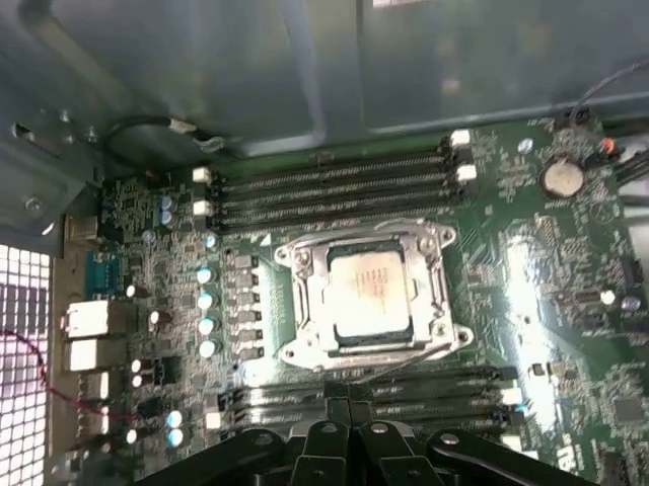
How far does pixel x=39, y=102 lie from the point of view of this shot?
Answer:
17.4 cm.
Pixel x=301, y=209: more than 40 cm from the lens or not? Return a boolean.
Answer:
False
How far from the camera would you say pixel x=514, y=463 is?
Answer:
9.7 cm.
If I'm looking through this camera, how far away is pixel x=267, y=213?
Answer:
24.1 cm.
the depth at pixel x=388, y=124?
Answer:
23.0 cm.
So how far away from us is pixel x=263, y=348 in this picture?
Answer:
22.7 cm.
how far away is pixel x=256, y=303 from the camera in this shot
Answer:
23.2 cm.
